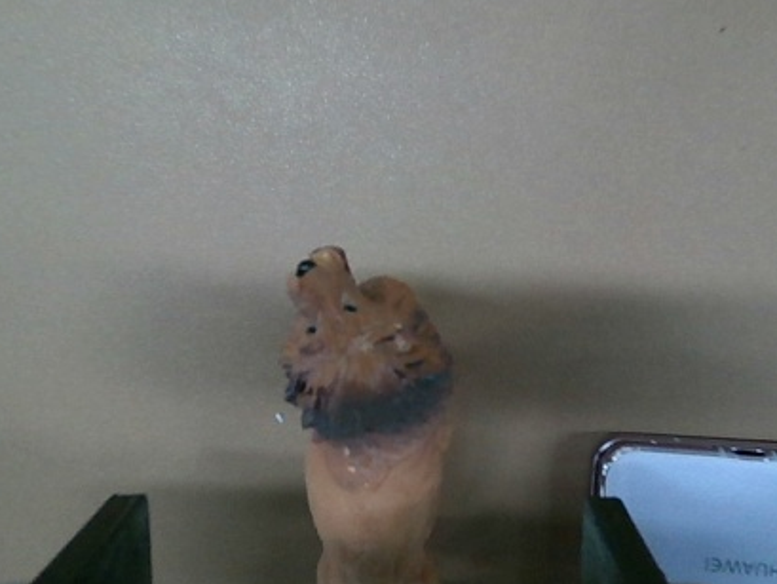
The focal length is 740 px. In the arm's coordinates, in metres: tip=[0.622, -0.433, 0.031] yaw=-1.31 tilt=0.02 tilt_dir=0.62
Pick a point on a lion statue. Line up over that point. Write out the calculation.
Lion statue: at (371, 465)
Spot straight below the gripper: (368, 513)
Gap right in the picture ≈ 0.003 m
Gap up in the picture ≈ 0.019 m
Picture right, in the arm's axes = (cos(yaw), sin(yaw)) = (cos(-1.31), sin(-1.31)) = (0.258, -0.966)
Picture up, in the arm's axes = (-sin(yaw), cos(yaw)) = (0.966, 0.258)
Move = gap right × picture right + gap up × picture up = 0.003 × (0.258, -0.966) + 0.019 × (0.966, 0.258) = (0.019, 0.002) m
New position = tip + move = (0.622, -0.433) + (0.019, 0.002) = (0.641, -0.431) m
Length of the move = √(0.019² + 0.002²) = 0.019 m
Lined up already (within 0.02 m)? 0.019 < 0.02, so yes
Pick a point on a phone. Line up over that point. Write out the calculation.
Phone: at (762, 543)
Spot straight below the gripper: (368, 513)
Gap right in the picture ≈ 0.100 m
Gap up in the picture ≈ -0.021 m
Picture right, in the arm's axes = (cos(yaw), sin(yaw)) = (cos(-1.31), sin(-1.31)) = (0.258, -0.966)
Picture up, in the arm's axes = (-sin(yaw), cos(yaw)) = (0.966, 0.258)
Move = gap right × picture right + gap up × picture up = 0.100 × (0.258, -0.966) + (-0.021) × (0.966, 0.258) = (0.006, -0.102) m
New position = tip + move = (0.622, -0.433) + (0.006, -0.102) = (0.628, -0.535) m
Length of the move = √(0.006² + (-0.102)²) = 0.102 m
Lined up already (within 0.02 m)? 0.102 ≥ 0.02, so no
